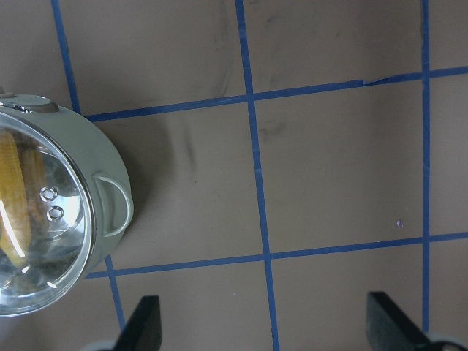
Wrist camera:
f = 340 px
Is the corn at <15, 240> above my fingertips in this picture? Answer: Yes.
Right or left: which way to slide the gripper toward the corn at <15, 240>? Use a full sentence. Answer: Horizontally, the corn at <15, 240> is offset from the gripper to the left.
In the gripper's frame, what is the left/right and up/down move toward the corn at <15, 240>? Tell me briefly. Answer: It's 11.4 inches left and 1.9 inches down.
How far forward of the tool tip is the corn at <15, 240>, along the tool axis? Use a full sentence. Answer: Ignoring sideways offset, the corn at <15, 240> is ahead of the fingertips along the approach axis by 10.2 inches.
